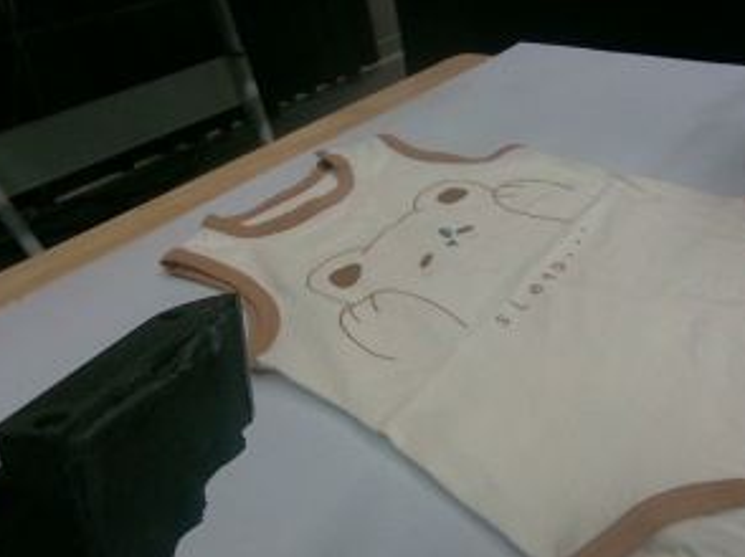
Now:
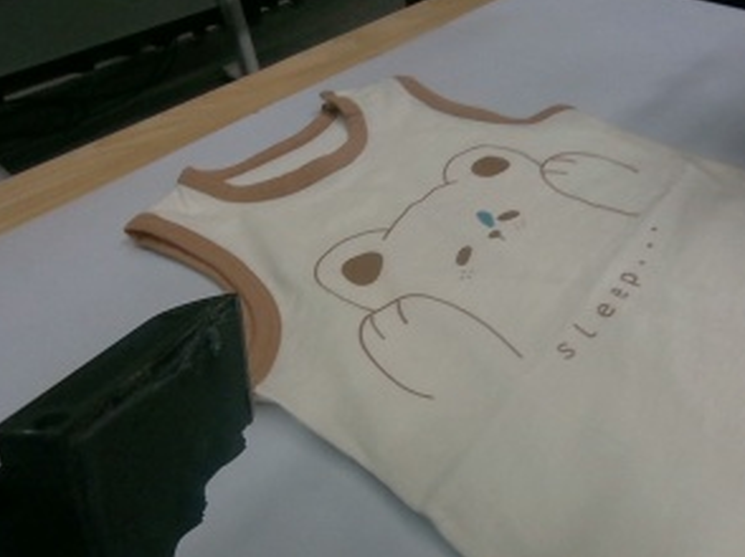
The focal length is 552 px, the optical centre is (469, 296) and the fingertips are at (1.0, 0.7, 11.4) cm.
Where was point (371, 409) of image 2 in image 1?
[347, 369]
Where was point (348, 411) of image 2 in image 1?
[329, 371]
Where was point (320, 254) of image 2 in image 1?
[312, 268]
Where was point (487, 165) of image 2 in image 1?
[450, 195]
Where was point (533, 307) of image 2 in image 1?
[478, 292]
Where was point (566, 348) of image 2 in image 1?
[502, 318]
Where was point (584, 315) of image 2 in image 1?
[519, 294]
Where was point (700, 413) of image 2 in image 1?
[605, 356]
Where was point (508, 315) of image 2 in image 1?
[458, 299]
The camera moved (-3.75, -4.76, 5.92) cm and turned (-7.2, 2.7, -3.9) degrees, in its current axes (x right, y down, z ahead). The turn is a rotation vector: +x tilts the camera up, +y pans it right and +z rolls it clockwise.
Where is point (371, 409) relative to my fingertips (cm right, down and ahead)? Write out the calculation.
Match in image 1: (347, 369)
Lens distortion: small
With the camera's turn undone = (347, 369) rotated by (7.2, -2.7, 3.9) degrees = (318, 290)
Parallax in y = 290 − 409 = -119 px
Pixels from centre = 290 − 296 = -6 px
Depth = (focal length × move down − pixels from centre × move ahead) ÷ parallax = (552 × (-4.76) − (-6) × 5.92) ÷ (-119) = (-2627.52 − (-35.52)) ÷ (-119) = -2592 ÷ (-119) = 21.8 cm
Right of the camera = (x − centre x) × depth ÷ focal length = (371 − 469) × 21.8 ÷ 552 = -3.9 cm
Down from the camera = (y − centre y) × depth ÷ focal length = (409 − 296) × 21.8 ÷ 552 = 4.5 cm
Offset = (right, down, depth) − fingertips = (-3.9, 4.5, 21.8) − (1.0, 0.7, 11.4) = (-4.9, 3.8, 10.4) cm
Would the fingertips close on that exact spot? no
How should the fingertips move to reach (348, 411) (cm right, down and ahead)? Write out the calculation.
Match in image 1: (329, 371)
Lens distortion: small
With the camera's turn undone = (329, 371) rotated by (7.2, -2.7, 3.9) degrees = (300, 291)
Parallax in y = 291 − 411 = -120 px
Pixels from centre = 291 − 296 = -5 px
Depth = (focal length × move down − pixels from centre × move ahead) ÷ parallax = (552 × (-4.76) − (-5) × 5.92) ÷ (-120) = (-2627.52 − (-29.6)) ÷ (-120) = -2597.92 ÷ (-120) = 21.6 cm
Right of the camera = (x − centre x) × depth ÷ focal length = (348 − 469) × 21.6 ÷ 552 = -4.7 cm
Down from the camera = (y − centre y) × depth ÷ focal length = (411 − 296) × 21.6 ÷ 552 = 4.5 cm
Offset = (right, down, depth) − fingertips = (-4.7, 4.5, 21.6) − (1.0, 0.7, 11.4) = (-5.7, 3.8, 10.2) cm
Would the fingertips close on that exact spot? no
